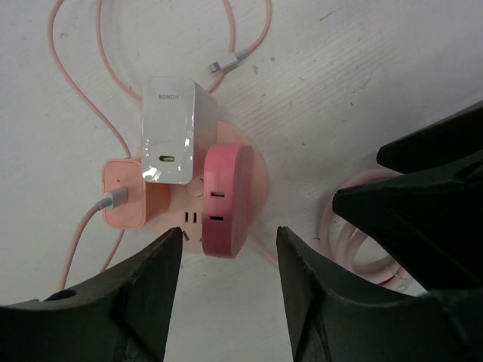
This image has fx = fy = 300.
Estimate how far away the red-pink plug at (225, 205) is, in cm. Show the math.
True size ≈ 6.1 cm
Endpoints: (223, 257), (229, 144)
Size in the image = √((229 - 223)² + (257 - 144)²) = 113 px
Distance = focal length · true size / size in the image = 300 · 6.1 / 113 = 16.2 cm
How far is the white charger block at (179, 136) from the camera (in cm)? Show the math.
True size ≈ 5.4 cm
Endpoints: (178, 184), (181, 77)
Size in the image = √((181 - 178)² + (184 - 77)²) = 107 px
Distance = focal length · true size / size in the image = 300 · 5.4 / 107 = 15.1 cm
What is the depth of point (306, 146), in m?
0.23
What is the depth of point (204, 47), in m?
0.23
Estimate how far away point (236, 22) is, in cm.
22.1
